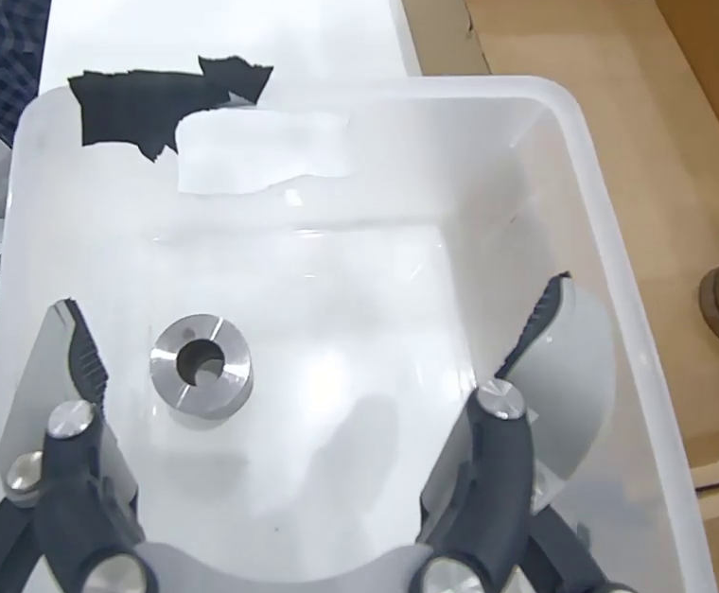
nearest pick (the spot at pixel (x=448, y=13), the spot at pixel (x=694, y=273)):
The spot at pixel (x=448, y=13)
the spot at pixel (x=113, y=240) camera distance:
22.1 centimeters
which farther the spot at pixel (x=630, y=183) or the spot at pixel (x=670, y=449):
The spot at pixel (x=630, y=183)
